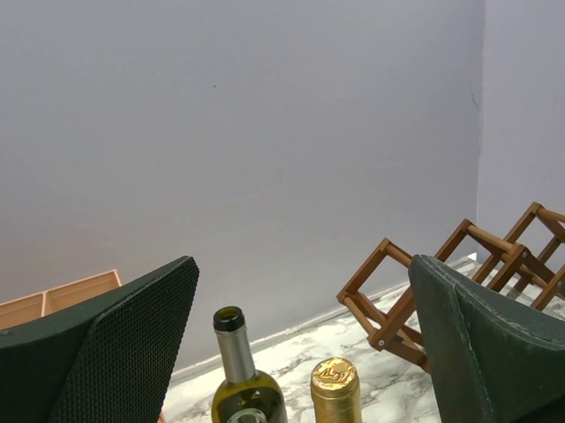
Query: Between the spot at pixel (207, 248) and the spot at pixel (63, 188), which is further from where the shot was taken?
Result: the spot at pixel (207, 248)
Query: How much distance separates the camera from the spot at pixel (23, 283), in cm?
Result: about 59.5 centimetres
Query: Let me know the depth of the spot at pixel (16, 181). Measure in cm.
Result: about 55.8 centimetres
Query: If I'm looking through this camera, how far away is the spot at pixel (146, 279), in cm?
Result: about 11.8 centimetres
